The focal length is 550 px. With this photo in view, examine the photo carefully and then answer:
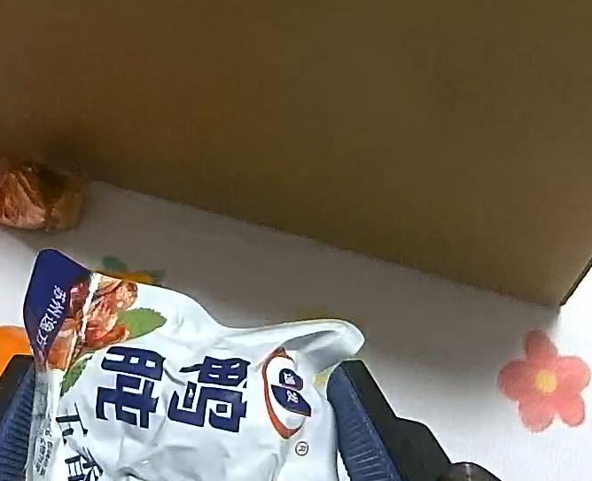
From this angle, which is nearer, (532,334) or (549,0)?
(549,0)

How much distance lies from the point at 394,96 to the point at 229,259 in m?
0.089

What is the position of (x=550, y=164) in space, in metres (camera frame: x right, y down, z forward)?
(0.070, -0.019, 0.135)

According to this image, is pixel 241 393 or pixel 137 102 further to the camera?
pixel 137 102

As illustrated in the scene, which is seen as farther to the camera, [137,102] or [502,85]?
[137,102]

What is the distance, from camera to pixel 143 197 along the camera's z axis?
0.214m

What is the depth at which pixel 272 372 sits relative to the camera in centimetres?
11.1

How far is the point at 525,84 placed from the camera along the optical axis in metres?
0.120

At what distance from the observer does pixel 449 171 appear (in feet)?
0.493

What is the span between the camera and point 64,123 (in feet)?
0.630

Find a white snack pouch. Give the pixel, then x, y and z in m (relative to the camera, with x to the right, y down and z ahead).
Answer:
(192, 427), at (-0.019, 0.037, 0.101)

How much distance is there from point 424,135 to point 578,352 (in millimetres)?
98

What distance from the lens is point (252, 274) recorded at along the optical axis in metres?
0.191

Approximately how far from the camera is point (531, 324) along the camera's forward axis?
0.587ft

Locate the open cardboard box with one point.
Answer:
(290, 81)

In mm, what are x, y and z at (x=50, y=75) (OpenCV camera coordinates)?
(-85, -59, 172)

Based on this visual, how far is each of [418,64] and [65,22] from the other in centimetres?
10.7

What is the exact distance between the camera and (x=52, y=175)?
0.642ft

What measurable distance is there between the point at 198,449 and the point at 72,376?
32mm
